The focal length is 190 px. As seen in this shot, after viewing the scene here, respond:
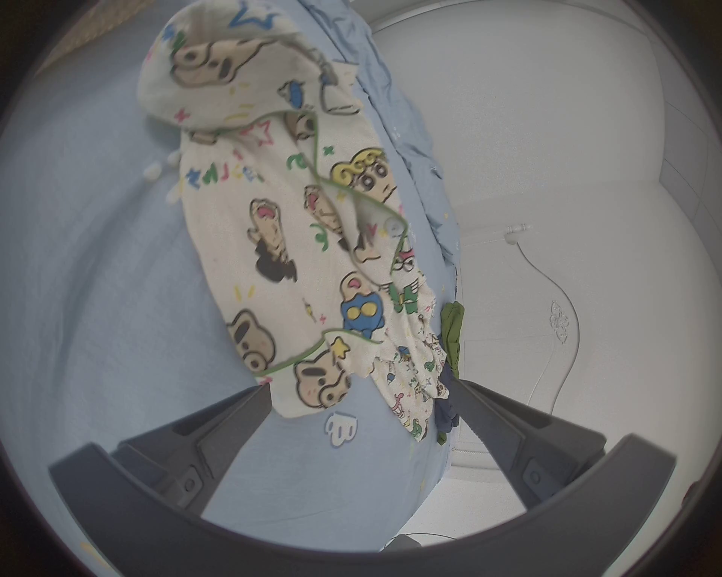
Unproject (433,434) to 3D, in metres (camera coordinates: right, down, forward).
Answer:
(0.210, 0.418, 0.461)

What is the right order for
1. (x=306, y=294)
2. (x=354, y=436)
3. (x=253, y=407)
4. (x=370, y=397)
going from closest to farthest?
(x=253, y=407)
(x=306, y=294)
(x=354, y=436)
(x=370, y=397)

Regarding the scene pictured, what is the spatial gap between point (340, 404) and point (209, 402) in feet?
0.397

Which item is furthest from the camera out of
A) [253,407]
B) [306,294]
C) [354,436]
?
[354,436]

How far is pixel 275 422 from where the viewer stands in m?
0.112

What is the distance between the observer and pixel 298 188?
132 millimetres

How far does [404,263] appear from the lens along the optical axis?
0.181 m

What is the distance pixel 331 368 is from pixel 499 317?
1078 mm

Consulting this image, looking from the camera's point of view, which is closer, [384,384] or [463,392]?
[463,392]

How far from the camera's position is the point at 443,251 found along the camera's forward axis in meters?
0.794

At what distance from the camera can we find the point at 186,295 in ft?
0.265

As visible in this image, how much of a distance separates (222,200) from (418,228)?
0.489 meters

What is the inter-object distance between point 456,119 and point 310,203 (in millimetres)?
1621

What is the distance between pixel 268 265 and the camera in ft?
0.380

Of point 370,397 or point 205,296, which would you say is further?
point 370,397

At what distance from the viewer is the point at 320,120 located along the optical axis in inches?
3.94

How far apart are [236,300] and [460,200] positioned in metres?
1.949

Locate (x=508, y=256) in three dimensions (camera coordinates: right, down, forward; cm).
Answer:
(92.0, -20.2, 103.4)

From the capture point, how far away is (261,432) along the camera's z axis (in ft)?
0.334

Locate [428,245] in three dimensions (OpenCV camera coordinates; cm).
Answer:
(21.7, -14.0, 59.5)

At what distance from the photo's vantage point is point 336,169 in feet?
0.378

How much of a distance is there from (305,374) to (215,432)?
0.067 meters

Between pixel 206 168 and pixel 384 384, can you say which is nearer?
pixel 206 168
